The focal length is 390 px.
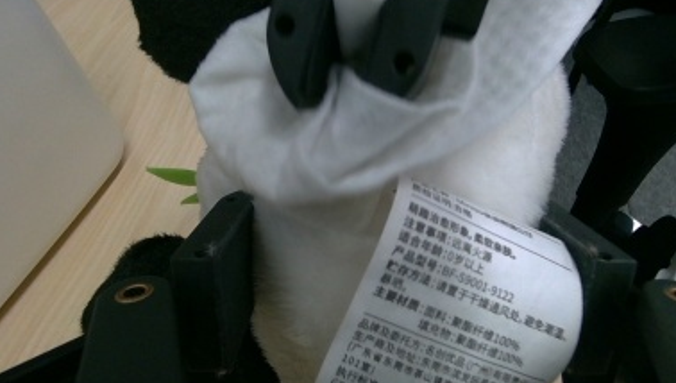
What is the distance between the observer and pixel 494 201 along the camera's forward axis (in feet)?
0.26

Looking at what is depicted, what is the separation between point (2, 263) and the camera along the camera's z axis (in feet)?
0.76

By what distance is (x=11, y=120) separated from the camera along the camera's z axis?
0.687 ft

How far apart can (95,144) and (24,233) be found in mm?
71

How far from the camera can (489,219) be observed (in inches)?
2.84

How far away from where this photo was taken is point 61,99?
0.24 m

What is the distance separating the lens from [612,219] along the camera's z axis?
0.47 m

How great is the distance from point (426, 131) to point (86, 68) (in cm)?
40.3

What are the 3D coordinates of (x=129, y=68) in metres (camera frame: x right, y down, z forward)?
(-0.198, -0.116, 0.368)

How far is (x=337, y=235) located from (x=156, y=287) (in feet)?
0.11

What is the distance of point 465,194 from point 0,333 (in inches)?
11.63

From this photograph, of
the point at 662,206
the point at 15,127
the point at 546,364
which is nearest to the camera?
the point at 546,364

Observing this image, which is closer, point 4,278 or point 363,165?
point 363,165

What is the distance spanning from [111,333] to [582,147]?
4.437 ft

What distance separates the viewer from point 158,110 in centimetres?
33.8

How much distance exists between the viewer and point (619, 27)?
34.2 cm

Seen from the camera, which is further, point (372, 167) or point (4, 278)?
point (4, 278)

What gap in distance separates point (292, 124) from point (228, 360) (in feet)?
0.15

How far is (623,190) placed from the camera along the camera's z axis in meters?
0.45

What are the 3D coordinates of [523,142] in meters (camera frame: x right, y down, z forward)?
(0.040, -0.011, 0.083)

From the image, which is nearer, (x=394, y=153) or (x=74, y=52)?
(x=394, y=153)

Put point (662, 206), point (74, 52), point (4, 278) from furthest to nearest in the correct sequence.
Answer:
point (662, 206) → point (74, 52) → point (4, 278)

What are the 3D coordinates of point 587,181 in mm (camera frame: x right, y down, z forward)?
(302, -12, 459)
